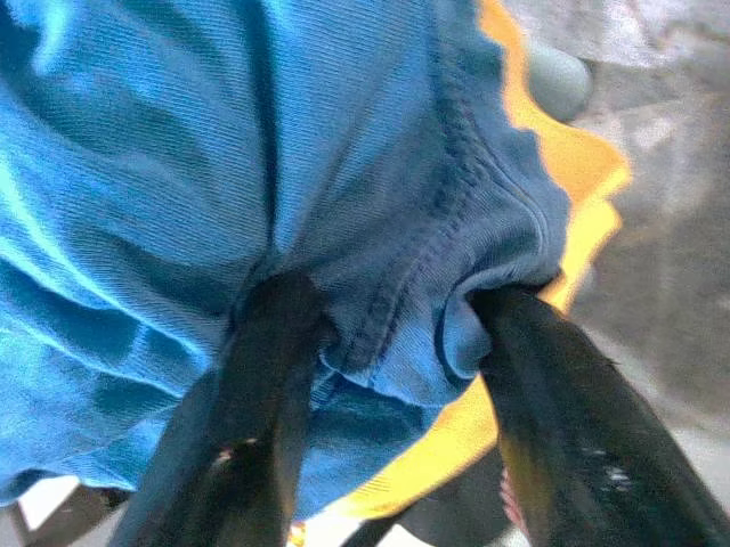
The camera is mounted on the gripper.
1. Could you estimate how far the spot at pixel [29, 457] is from the camera? (Unit: cm)
about 9.8 cm
2. The spot at pixel [353, 35] is how far from the camera? (Unit: cm)
about 7.5 cm
3. Estimate the camera's range to the spot at pixel [193, 248]. (Unit: cm)
about 7.6 cm
4. In this picture, how far from the camera is the spot at pixel [138, 218]? (Unit: cm)
about 7.0 cm
